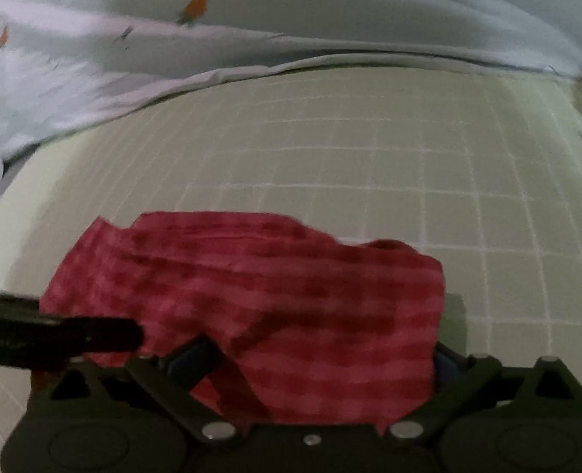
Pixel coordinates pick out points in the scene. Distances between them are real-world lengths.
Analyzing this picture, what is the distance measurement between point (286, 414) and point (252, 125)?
266 millimetres

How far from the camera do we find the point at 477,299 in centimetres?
14.6

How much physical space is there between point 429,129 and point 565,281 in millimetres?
165

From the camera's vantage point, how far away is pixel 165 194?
267mm

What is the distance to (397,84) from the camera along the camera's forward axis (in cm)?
30.1

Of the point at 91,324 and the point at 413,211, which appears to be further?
the point at 413,211

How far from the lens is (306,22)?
1.023 ft

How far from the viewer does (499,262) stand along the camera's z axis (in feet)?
0.51

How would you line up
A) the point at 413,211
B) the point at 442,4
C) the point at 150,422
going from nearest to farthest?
the point at 150,422, the point at 413,211, the point at 442,4

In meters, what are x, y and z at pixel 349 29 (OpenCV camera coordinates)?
(0.061, -0.241, 0.308)

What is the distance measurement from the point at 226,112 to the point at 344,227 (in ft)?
0.73

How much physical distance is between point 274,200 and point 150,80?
352mm

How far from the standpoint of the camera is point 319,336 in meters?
0.12

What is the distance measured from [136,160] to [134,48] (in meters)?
0.20

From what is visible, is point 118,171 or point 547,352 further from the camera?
point 118,171

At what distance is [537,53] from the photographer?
0.25 metres

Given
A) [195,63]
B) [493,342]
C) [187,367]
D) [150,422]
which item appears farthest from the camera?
[195,63]

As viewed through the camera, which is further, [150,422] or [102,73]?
[102,73]

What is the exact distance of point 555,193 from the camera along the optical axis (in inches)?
6.80

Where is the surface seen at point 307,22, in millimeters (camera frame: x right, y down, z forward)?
(13, -251, 313)

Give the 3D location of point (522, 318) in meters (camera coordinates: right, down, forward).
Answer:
(0.121, 0.042, 0.131)

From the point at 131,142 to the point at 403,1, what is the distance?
1.192ft

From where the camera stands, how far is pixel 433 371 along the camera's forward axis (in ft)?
0.32
